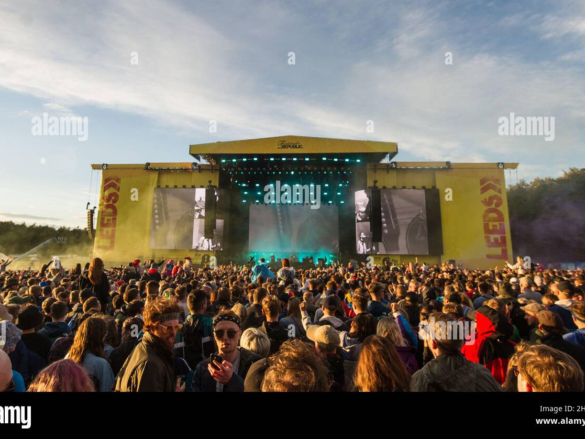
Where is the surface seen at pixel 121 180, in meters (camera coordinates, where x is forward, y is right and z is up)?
(26.92, -14.17, 3.24)

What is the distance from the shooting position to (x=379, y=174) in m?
25.1

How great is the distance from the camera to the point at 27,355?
10.3 ft

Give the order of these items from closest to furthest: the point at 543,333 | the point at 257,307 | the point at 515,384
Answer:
the point at 515,384
the point at 543,333
the point at 257,307

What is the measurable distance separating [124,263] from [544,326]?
90.5 feet

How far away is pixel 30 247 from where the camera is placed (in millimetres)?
45123

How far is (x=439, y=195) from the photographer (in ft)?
80.3

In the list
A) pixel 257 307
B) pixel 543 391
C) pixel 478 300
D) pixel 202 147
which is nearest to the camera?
pixel 543 391

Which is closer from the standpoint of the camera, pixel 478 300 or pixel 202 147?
pixel 478 300

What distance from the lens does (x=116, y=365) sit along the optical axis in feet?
10.1

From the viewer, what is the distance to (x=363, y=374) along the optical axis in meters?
2.01

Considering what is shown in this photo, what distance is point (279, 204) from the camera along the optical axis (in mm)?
25717

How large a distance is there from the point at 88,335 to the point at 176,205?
78.2 feet

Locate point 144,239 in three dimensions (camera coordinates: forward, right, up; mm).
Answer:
(26036, -11855, -1562)

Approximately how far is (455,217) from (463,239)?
1701 millimetres

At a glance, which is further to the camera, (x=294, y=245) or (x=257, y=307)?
(x=294, y=245)

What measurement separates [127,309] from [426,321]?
373 cm

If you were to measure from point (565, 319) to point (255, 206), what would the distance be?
22.3 metres

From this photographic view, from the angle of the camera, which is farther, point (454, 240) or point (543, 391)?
point (454, 240)

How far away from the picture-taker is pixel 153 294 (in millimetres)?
5494

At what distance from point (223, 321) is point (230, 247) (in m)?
22.6

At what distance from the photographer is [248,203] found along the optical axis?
26.1 meters

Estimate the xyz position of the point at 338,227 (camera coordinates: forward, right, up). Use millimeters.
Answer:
(25410, 3591, -625)
